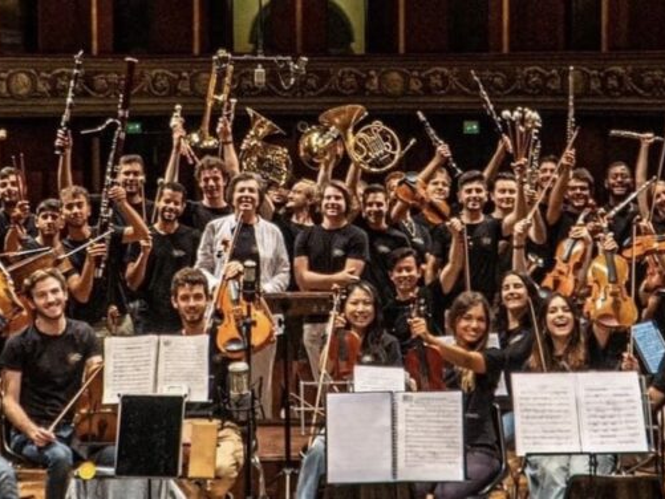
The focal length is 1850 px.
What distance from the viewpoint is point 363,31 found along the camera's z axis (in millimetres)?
18375

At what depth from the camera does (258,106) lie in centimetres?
1739

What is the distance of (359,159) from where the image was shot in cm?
1366

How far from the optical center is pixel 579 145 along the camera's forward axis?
17.7 meters

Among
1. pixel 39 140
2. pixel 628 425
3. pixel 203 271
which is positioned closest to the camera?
pixel 628 425

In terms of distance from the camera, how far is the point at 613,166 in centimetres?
1302

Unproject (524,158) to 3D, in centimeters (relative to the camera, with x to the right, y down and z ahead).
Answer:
(134, -63, 1284)

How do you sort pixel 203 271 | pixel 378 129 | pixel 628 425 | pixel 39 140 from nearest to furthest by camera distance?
pixel 628 425 → pixel 203 271 → pixel 378 129 → pixel 39 140

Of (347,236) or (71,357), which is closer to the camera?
(71,357)

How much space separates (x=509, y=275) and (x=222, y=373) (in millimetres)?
1657

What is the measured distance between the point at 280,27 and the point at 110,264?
23.3 ft

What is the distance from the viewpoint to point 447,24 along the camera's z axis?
59.4ft

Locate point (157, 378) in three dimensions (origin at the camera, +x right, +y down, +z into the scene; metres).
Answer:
(-0.85, 0.63, 8.94)

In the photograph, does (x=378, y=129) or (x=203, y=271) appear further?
(x=378, y=129)

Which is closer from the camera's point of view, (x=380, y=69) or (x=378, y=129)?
(x=378, y=129)

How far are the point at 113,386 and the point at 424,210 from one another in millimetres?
4147

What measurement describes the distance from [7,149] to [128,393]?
8.83 m

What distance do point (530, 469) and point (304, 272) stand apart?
2.53 m

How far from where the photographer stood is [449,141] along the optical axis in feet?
59.1

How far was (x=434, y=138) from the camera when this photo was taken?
13.5 meters

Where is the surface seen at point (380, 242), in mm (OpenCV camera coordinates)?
(302, -46, 11664)

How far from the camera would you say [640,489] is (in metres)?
8.84

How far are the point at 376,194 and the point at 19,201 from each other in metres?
2.46
